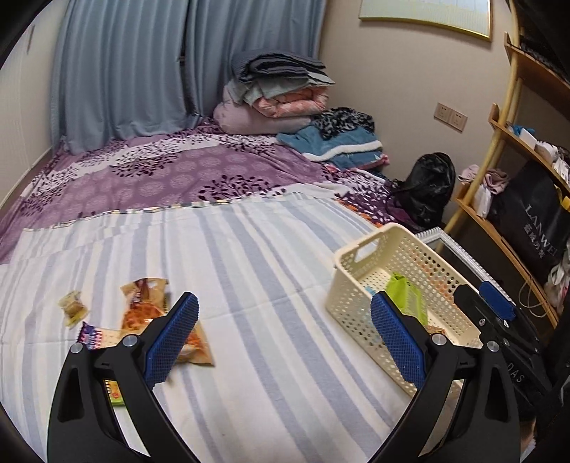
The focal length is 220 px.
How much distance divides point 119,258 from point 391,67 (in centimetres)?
144.4

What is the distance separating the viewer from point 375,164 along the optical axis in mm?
1103

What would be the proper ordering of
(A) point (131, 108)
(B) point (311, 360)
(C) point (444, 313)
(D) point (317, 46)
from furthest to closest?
(D) point (317, 46) > (A) point (131, 108) > (C) point (444, 313) > (B) point (311, 360)

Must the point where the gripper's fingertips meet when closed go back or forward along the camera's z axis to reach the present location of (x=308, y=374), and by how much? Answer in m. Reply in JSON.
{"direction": "forward", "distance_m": 0.112}

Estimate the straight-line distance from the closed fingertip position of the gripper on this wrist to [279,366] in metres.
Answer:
0.182

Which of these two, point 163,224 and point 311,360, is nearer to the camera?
point 311,360

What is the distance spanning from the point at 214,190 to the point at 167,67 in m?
0.910

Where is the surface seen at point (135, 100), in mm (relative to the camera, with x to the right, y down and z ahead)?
(-879, -793, 910)

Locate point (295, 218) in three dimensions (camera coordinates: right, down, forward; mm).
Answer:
(32, -36, 532)

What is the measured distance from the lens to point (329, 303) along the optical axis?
31.7cm

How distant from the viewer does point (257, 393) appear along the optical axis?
21.5 centimetres

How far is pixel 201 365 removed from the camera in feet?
0.761

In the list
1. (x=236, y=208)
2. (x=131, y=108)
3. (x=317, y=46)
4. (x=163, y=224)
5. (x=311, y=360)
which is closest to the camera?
(x=311, y=360)

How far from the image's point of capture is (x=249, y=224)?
49.3 centimetres

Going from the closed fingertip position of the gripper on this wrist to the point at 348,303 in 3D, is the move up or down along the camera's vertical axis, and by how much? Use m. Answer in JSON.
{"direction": "down", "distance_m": 0.059}

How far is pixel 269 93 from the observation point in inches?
39.48

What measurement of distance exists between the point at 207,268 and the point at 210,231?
111 millimetres

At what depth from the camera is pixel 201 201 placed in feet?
2.102

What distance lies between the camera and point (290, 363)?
0.253m

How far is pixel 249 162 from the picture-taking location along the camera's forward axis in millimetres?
921

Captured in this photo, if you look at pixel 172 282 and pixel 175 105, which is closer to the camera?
pixel 172 282

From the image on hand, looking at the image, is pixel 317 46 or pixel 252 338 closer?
pixel 252 338

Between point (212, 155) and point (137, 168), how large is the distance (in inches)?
13.90

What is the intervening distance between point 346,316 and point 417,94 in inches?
44.57

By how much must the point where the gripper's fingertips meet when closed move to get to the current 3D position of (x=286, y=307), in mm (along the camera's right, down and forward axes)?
(6, 79, 193)

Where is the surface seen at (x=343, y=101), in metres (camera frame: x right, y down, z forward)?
(0.412, -0.884, 1.239)

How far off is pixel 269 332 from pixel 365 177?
0.961 m
